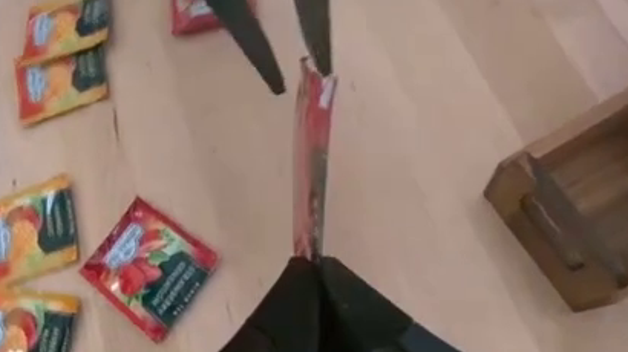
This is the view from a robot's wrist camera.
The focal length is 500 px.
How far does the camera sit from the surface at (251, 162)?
0.326 meters

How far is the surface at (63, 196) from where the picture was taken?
0.334 meters

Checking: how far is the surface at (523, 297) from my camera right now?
0.274 meters

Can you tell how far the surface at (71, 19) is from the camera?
0.386 meters

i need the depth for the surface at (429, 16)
0.346 meters

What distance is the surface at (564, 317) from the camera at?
0.268 meters

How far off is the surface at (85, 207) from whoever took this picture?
0.332 meters

